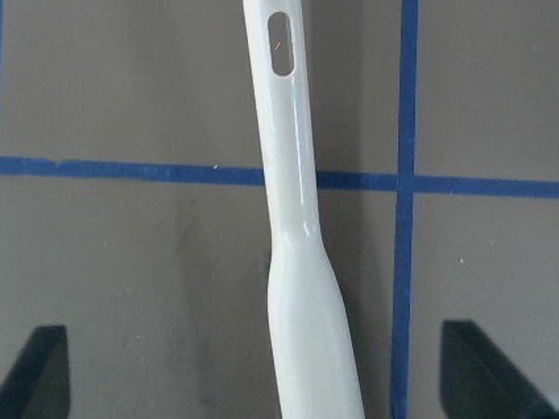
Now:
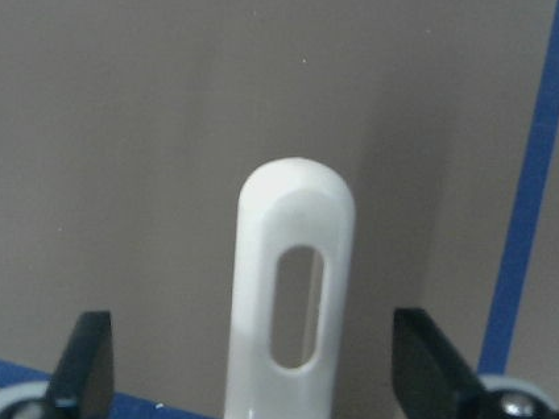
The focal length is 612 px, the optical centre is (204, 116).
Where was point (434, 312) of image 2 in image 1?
[360, 92]
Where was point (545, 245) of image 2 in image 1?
[425, 34]
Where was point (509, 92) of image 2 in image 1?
out of view
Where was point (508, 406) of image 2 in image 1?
on the gripper
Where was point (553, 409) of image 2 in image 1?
on the gripper
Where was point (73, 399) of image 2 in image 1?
on the gripper
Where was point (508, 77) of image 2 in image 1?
out of view
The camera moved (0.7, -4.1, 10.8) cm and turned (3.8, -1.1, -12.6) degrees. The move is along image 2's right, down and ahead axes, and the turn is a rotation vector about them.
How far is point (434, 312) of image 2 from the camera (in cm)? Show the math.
Match in image 1: (360, 92)
Lens distortion: small
With the camera's turn undone = (360, 92) rotated by (-3.8, 1.1, 12.6) degrees = (370, 168)
Shift in y = 168 - 312 = -144 px
Pixels from centre = 168 - 116 = 52 px
Depth = (focal length * move down - pixels from centre * move ahead) / shift = (612 * (-4.1) - 52 * 10.8) / (-144) = (-2509.2 - 561.6) / (-144) = -3070.8 / (-144) = 21.3 cm
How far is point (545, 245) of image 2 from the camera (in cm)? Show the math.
Match in image 1: (425, 34)
Lens distortion: small
With the camera's turn undone = (425, 34) rotated by (-3.8, 1.1, 12.6) degrees = (446, 126)
Shift in y = 126 - 245 = -119 px
Pixels from centre = 126 - 116 = 10 px
Depth = (focal length * move down - pixels from centre * move ahead) / shift = (612 * (-4.1) - 10 * 10.8) / (-119) = (-2509.2 - 108) / (-119) = -2617.2 / (-119) = 22.0 cm
